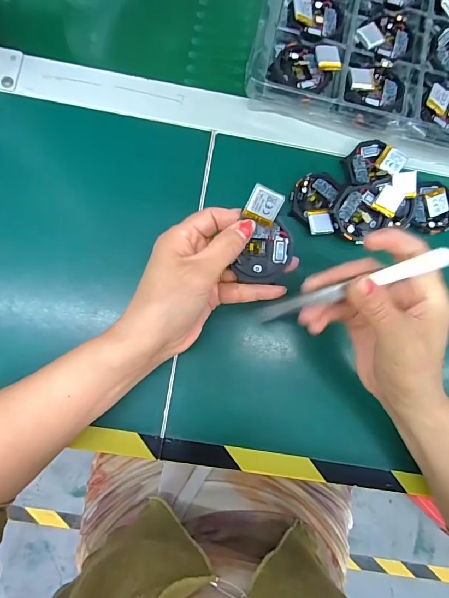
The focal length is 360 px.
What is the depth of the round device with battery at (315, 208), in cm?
33.4
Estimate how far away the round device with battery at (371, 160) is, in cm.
33.9
